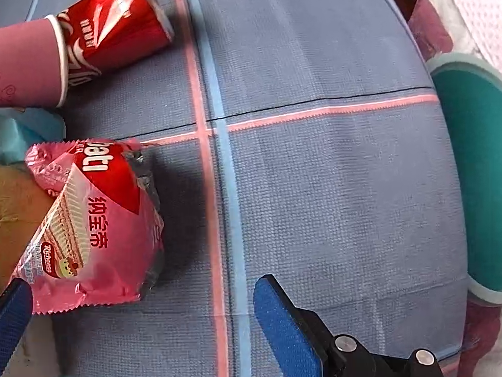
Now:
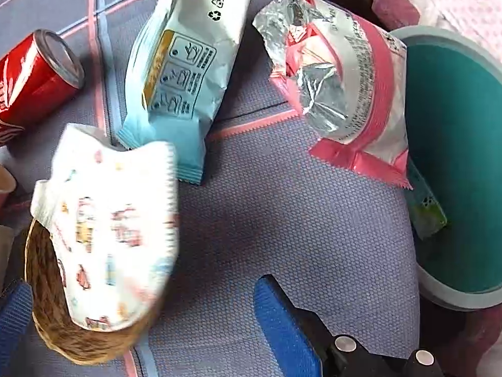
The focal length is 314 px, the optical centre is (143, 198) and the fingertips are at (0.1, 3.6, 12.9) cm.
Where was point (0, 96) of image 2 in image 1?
[85, 34]
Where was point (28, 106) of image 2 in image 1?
[113, 50]
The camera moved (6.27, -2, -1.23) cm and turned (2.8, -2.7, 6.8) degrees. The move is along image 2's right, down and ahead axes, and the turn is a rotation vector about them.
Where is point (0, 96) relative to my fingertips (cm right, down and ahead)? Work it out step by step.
Same point in image 1: (85, 34)
Lens distortion: too large to triangulate
Estimated depth ≈ 20.3 cm
Right of the camera ≈ -10.4 cm
Down from the camera ≈ -7.4 cm
Offset = (right, down, depth) - fingertips = (-10.4, -7.4, 20.3) - (0.1, 3.6, 12.9) = (-10.5, -11.0, 7.4) cm
Between the fingers? no
